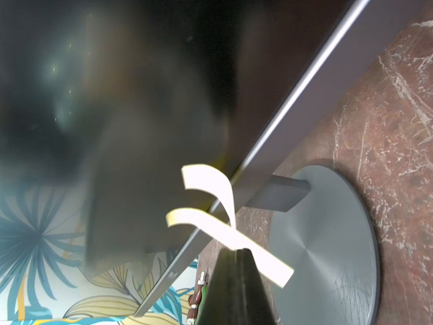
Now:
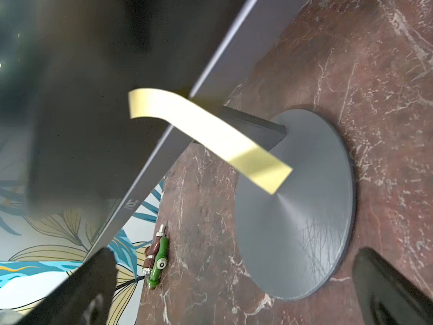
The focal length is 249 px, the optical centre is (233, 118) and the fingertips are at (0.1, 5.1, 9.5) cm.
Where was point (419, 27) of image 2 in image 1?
[420, 92]
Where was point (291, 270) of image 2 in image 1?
out of view
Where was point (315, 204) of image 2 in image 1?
[342, 264]
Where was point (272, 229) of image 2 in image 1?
[306, 286]
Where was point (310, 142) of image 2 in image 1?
[331, 200]
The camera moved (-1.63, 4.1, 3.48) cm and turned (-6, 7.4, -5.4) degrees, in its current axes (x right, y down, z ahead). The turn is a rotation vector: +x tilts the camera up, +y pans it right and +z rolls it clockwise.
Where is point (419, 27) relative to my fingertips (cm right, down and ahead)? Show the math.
In image 1: (420, 92)
Lens distortion: small, but non-square pixels can throw off triangulation
Depth by eye ≈ 21.8 cm
Right of the camera ≈ 16.3 cm
Down from the camera ≈ -7.4 cm
From the fingertips = (right, down, depth) − fingertips = (16.3, -7.4, 21.8) − (0.1, 5.1, 9.5) = (16.2, -12.5, 12.3) cm
Between the fingers? no
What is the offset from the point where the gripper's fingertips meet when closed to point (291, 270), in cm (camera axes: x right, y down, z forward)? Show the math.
In image 1: out of view, so can't triangulate
Depth by eye ≈ 25.1 cm
Right of the camera ≈ 5.8 cm
Down from the camera ≈ 14.3 cm
From the fingertips = (right, down, depth) − fingertips = (5.8, 14.3, 25.1) − (0.1, 5.1, 9.5) = (5.7, 9.2, 15.6) cm
Between the fingers? no
